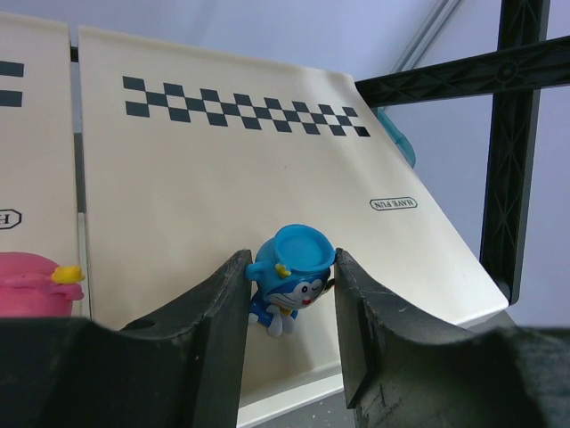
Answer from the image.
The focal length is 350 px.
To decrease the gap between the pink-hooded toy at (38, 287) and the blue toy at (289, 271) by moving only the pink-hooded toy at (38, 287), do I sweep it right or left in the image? right
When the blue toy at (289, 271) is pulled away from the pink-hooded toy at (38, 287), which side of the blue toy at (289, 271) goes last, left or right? left
